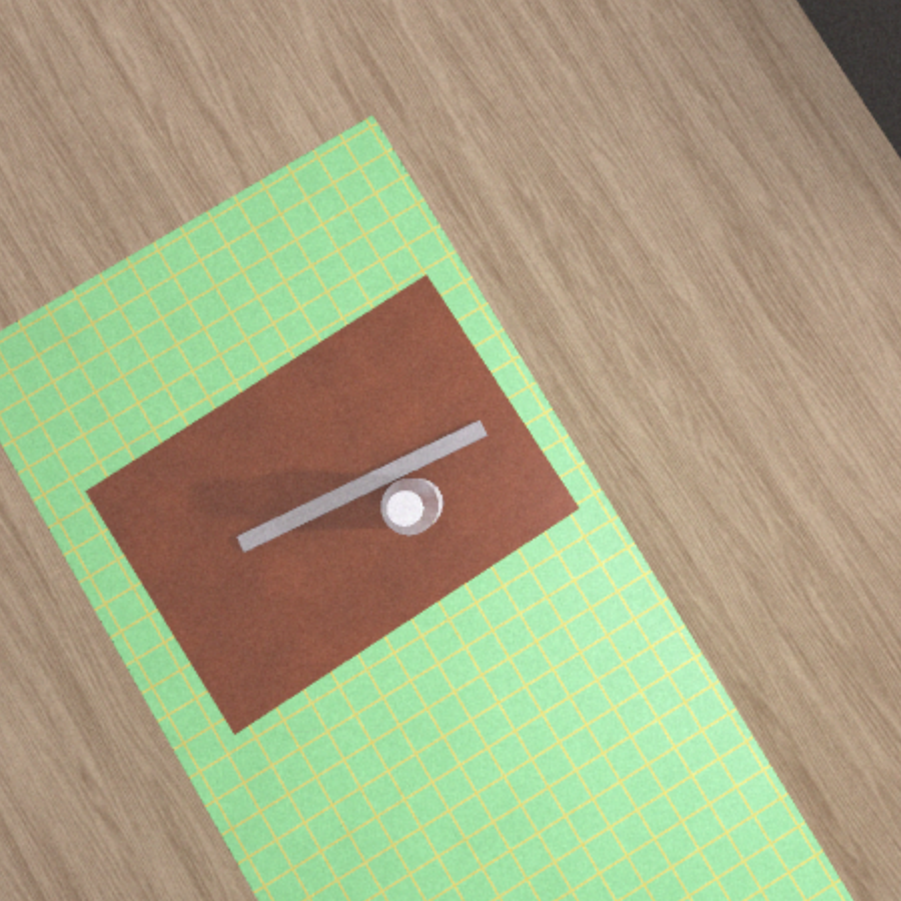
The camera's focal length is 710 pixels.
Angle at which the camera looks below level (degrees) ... 87
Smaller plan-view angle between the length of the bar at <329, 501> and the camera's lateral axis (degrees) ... 26
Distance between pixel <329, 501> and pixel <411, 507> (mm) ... 179
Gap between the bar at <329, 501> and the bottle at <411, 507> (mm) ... 7
